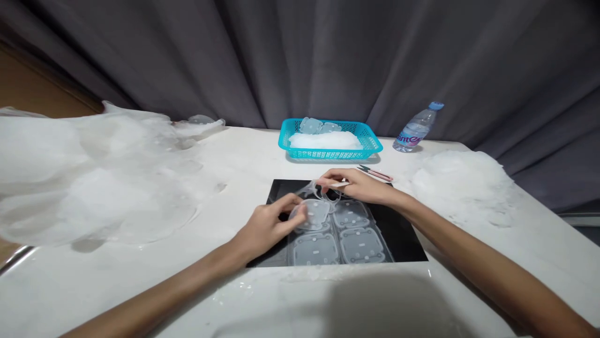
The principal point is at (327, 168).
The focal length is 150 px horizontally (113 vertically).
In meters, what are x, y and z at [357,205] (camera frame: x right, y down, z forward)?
(0.065, 0.107, 0.325)

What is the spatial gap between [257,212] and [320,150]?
0.242 meters

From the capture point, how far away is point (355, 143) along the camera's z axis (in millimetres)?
468

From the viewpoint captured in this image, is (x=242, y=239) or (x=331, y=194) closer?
(x=242, y=239)

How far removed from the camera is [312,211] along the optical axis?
0.275 metres

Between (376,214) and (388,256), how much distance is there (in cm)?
9.4

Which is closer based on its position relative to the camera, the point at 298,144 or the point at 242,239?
the point at 242,239

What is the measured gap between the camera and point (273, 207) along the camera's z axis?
0.221 m

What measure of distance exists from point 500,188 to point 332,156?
39.1 cm

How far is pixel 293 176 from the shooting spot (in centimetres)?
36.8

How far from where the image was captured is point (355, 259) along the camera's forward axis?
246mm

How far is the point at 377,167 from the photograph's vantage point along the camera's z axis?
438mm

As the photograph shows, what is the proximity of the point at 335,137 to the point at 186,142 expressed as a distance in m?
0.397

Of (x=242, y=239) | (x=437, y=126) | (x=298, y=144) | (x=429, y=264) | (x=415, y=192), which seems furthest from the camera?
(x=437, y=126)

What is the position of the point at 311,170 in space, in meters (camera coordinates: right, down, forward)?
(-0.044, 0.008, 0.403)

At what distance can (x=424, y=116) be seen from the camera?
423 mm

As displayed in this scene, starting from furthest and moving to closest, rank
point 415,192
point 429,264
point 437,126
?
1. point 437,126
2. point 415,192
3. point 429,264

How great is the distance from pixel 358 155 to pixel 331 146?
0.290 ft

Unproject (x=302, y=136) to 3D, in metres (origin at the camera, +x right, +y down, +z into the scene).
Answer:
(-0.078, -0.126, 0.454)

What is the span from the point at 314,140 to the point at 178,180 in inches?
13.09

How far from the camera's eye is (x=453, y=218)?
1.080 feet

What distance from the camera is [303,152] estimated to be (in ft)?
1.277
